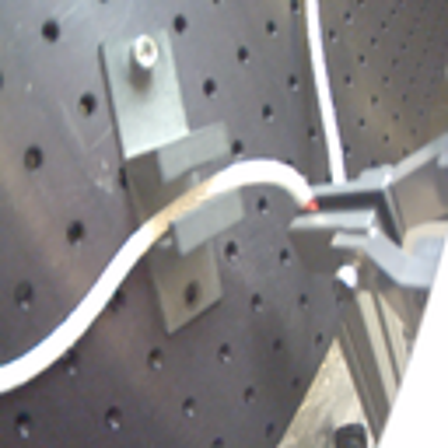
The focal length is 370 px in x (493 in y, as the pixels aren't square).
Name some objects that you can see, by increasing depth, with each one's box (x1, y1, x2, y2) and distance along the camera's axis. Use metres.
- gray metal bracket: [102, 32, 245, 332]; 0.112 m
- silver screw: [130, 35, 158, 74]; 0.132 m

